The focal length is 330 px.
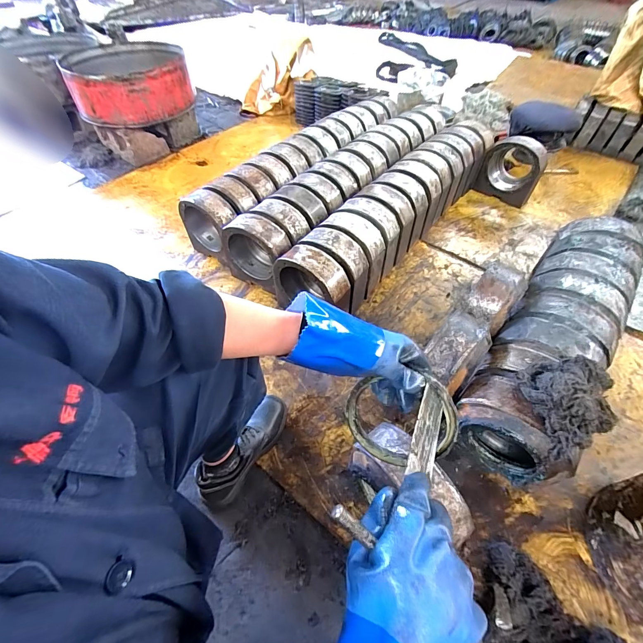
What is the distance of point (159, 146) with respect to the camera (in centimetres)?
163.5

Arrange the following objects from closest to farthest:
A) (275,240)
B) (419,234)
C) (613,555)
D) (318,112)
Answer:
1. (613,555)
2. (275,240)
3. (419,234)
4. (318,112)

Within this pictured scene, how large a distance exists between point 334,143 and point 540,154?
2.655ft

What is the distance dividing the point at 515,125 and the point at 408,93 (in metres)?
0.695

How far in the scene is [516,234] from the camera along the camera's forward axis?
130.4cm

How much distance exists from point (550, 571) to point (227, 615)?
2.113 ft

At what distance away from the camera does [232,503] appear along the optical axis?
73.7 cm

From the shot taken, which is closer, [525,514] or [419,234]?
[525,514]

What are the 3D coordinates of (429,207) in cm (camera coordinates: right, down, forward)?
(39.6, -42.0, 119.7)

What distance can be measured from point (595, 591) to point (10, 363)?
0.989m

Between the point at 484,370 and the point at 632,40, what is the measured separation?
1.858m

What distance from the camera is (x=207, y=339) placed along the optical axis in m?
0.368

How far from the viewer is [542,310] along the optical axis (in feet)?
2.528

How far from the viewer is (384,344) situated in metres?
0.423

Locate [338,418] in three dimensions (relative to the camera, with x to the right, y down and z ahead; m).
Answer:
(0.044, 0.255, 0.857)

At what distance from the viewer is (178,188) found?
151.5 cm

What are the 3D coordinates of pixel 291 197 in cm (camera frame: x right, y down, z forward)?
(-9.8, -40.9, 107.5)

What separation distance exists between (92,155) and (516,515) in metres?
2.251

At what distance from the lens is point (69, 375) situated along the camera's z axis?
0.244 m

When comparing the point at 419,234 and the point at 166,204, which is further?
the point at 166,204

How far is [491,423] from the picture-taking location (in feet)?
2.070

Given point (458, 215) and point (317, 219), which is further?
point (458, 215)

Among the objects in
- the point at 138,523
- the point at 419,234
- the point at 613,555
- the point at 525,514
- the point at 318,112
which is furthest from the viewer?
the point at 318,112
